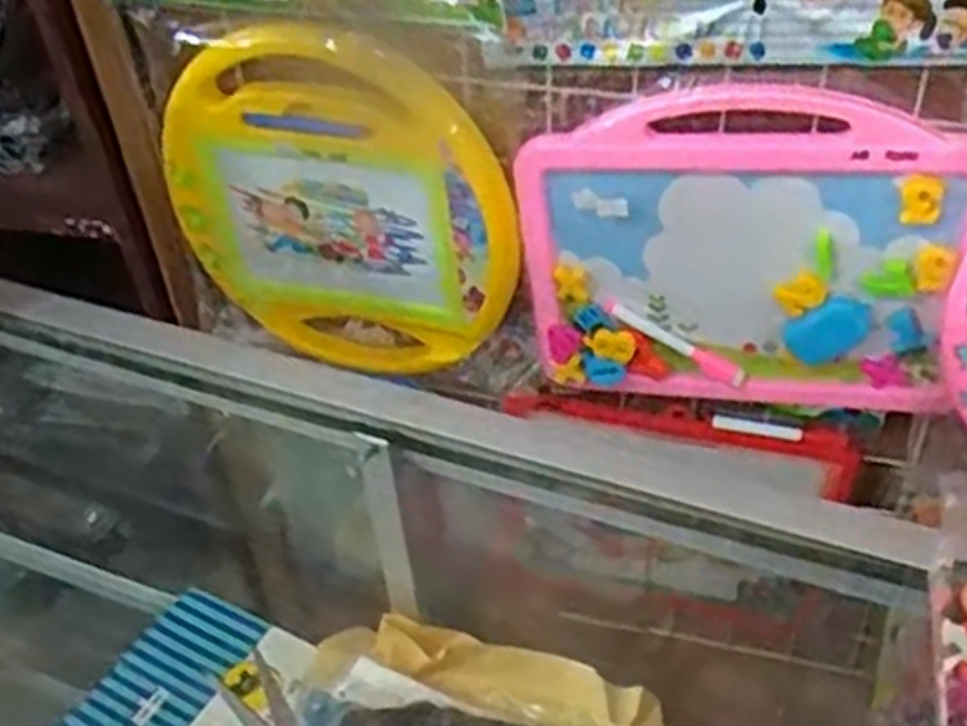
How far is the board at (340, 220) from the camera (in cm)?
82.2
